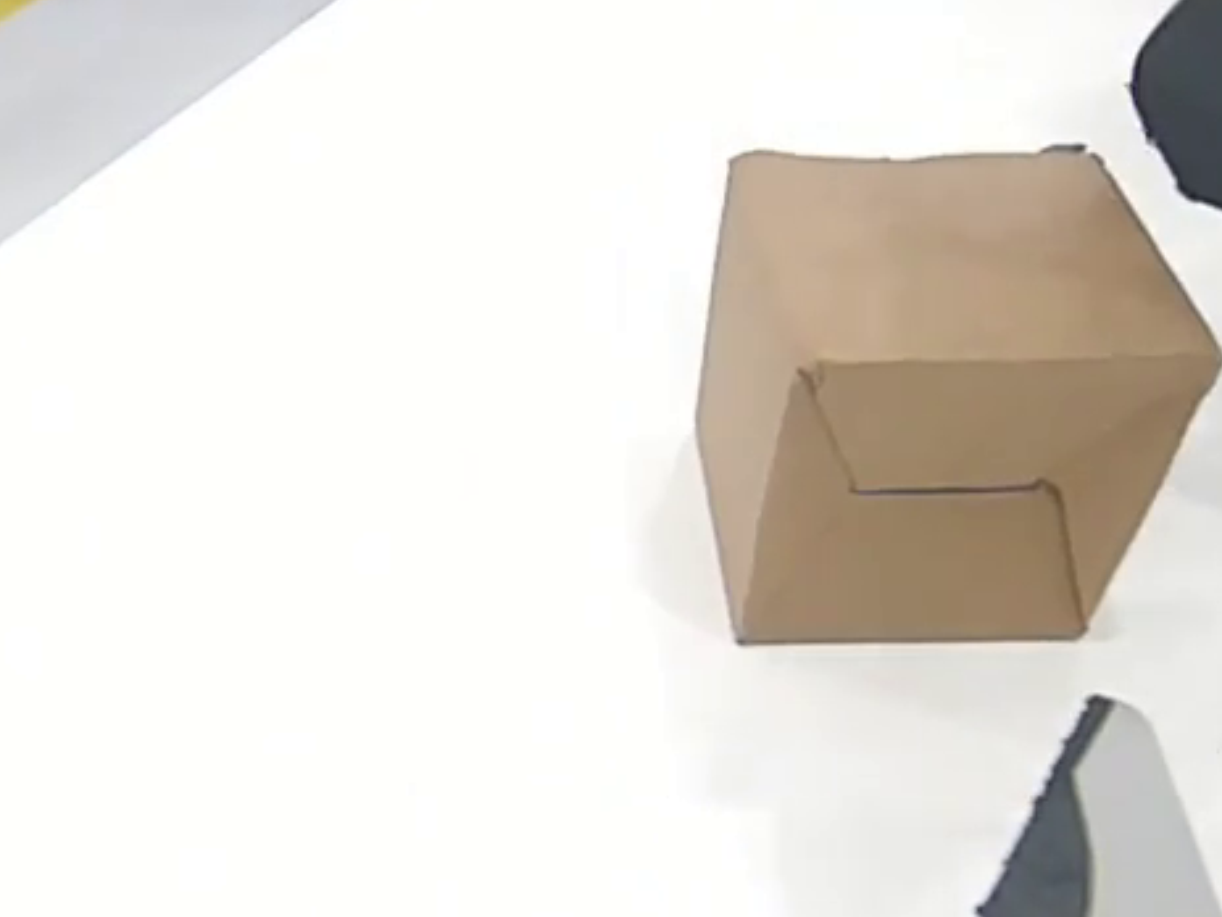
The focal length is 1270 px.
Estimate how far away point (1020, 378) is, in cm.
23.7
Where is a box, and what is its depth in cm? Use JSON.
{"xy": [952, 370], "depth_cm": 23.8}
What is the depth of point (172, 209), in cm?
43.7
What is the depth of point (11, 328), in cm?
39.5
